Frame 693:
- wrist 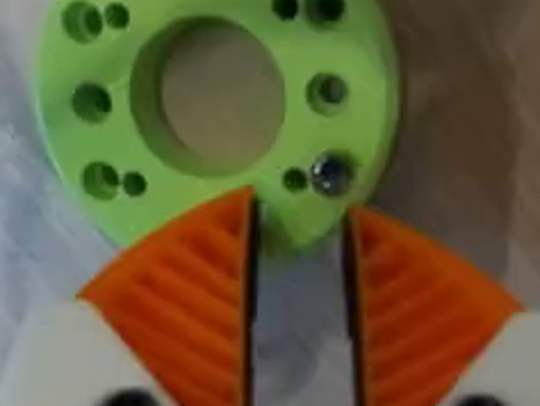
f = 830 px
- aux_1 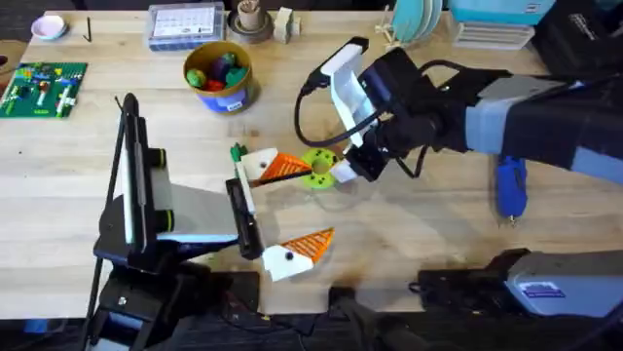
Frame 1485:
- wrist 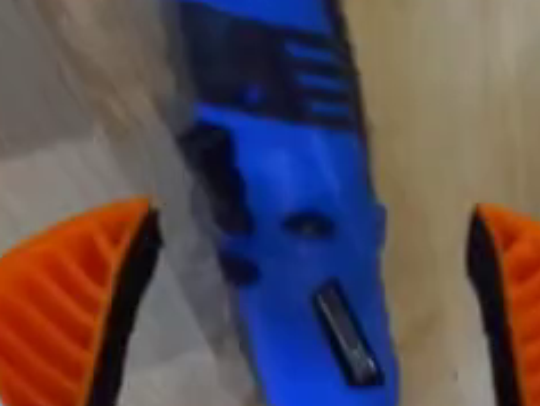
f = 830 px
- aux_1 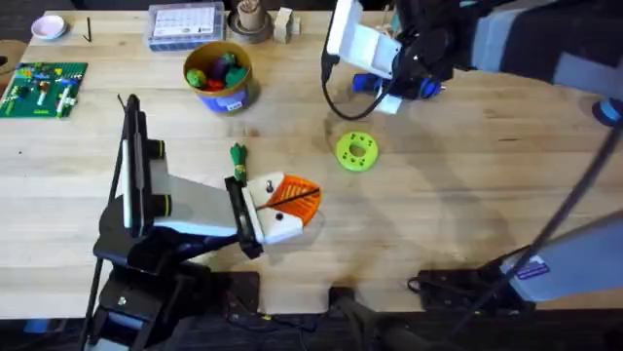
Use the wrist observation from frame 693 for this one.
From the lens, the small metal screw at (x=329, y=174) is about 17 centimetres away.
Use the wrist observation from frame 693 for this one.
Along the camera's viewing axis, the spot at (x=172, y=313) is 12 centimetres out.
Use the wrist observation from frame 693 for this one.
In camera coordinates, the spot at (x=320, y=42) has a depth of 16 centimetres.
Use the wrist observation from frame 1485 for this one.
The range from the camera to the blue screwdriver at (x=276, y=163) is 22 centimetres.
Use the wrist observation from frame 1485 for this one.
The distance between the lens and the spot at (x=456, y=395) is 37 centimetres.
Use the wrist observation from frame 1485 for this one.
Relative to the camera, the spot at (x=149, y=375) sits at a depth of 27 centimetres.
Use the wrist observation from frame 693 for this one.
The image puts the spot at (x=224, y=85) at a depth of 20 centimetres.
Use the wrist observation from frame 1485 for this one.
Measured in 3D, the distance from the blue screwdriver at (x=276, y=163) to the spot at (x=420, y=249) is 12 centimetres.
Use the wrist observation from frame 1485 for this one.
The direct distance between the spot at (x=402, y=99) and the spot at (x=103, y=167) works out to 10 centimetres.
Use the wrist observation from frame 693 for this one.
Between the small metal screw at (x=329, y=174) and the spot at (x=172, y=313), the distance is 5 centimetres.
